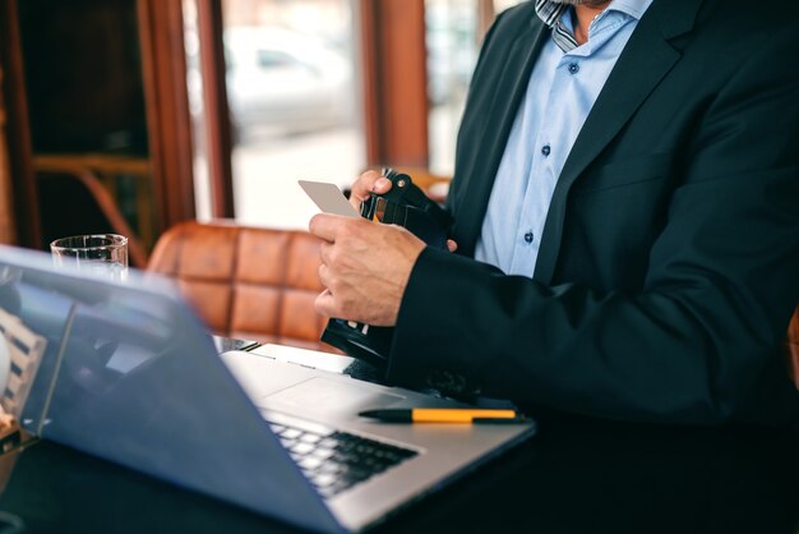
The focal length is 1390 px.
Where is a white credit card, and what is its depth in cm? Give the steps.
Location: (328, 198)
Edges: (298, 180), (358, 216)
Apparent size = √((358 − 298)² + (216 − 180)²) = 70 px
Actual size ≈ 5.6 cm
Distance from the camera = focal length × actual size ÷ apparent size = 1390 × 5.6 ÷ 70 = 111.2 cm
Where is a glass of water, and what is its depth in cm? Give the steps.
Location: (93, 254)
Edges: (50, 247), (126, 259)
Apparent size = √((126 − 50)² + (259 − 247)²) = 77 px
Actual size ≈ 6.7 cm
Distance from the camera = focal length × actual size ÷ apparent size = 1390 × 6.7 ÷ 77 = 120.9 cm
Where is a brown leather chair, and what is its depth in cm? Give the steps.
Location: (246, 280)
Edges: (158, 240), (326, 318)
Apparent size = √((326 − 158)² + (318 − 240)²) = 185 px
Actual size ≈ 25.0 cm
Distance from the camera = focal length × actual size ÷ apparent size = 1390 × 25.0 ÷ 185 = 187.8 cm
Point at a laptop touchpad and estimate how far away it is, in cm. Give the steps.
Location: (328, 397)
Edges: (261, 399), (403, 397)
Apparent size = √((403 − 261)² + (399 − 397)²) = 142 px
Actual size ≈ 11.2 cm
Distance from the camera = focal length × actual size ÷ apparent size = 1390 × 11.2 ÷ 142 = 109.6 cm
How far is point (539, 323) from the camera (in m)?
1.061
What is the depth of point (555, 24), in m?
1.364
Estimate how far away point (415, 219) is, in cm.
122.7
